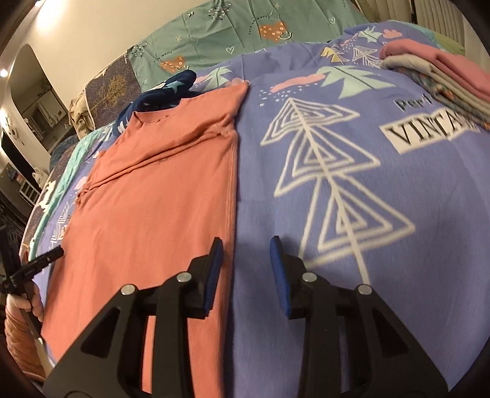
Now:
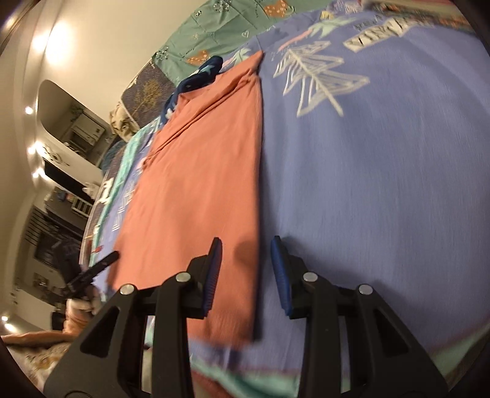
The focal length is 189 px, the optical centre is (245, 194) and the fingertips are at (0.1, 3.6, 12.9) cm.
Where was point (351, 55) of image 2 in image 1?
[392, 156]
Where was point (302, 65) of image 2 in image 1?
[313, 146]
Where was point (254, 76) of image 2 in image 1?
[231, 131]
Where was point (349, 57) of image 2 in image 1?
[389, 157]
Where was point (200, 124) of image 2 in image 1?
[147, 175]
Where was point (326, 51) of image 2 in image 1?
[354, 131]
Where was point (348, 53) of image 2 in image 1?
[387, 150]
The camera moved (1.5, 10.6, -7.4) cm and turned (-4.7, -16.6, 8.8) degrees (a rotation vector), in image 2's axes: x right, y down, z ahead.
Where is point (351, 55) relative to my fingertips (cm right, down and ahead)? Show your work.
Match in image 1: (392, 156)
Lens distortion: large, but it mostly cancels out here
Corrected for the turn = (392, 156) rotated by (4.7, 16.6, -8.8) degrees = (504, 86)
Disparity in x = 504 - 351 = 153 px
Pixels from centre = 504 - 245 = 259 px
Depth = (focal length * move right - pixels from centre * move ahead) / disparity = (189 * 1.5 - 259 * (-7.4)) / 153 = (283.5 - (-1916.6)) / 153 = 2200.1 / 153 = 14.4 cm
Right of the camera: about 12.0 cm
Down from the camera: about -15.7 cm
From the fingertips = (right, down, depth) - fingertips = (12.0, -15.7, 14.4) - (0.1, 3.6, 12.9) = (11.9, -19.3, 1.5) cm
Would closing now pinch that exact spot? no
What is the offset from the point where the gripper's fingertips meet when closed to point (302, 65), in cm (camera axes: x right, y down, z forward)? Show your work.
Match in image 1: (313, 146)
Lens distortion: too large to triangulate
Depth by eye: about 20.1 cm
Right of the camera: about 7.7 cm
Down from the camera: about -17.3 cm
From the fingertips = (right, down, depth) - fingertips = (7.7, -17.3, 20.1) - (0.1, 3.6, 12.9) = (7.6, -20.9, 7.2) cm
Would closing now pinch that exact spot? no
